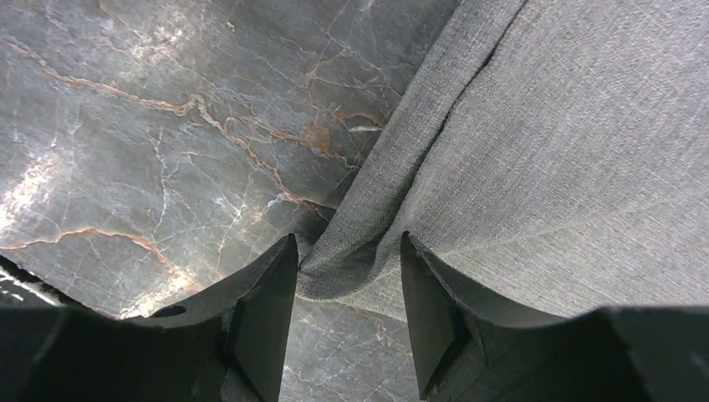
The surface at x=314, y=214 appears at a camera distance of 15.3 cm.
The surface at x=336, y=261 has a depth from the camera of 15.7 cm.
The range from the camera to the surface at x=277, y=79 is 12.8 cm.
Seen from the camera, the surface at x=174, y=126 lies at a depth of 13.3 cm.
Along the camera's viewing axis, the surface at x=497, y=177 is 14.7 cm out.
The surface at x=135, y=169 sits 13.9 cm from the camera.
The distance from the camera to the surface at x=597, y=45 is 12.8 cm.
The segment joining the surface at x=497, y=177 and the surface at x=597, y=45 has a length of 5.7 cm.
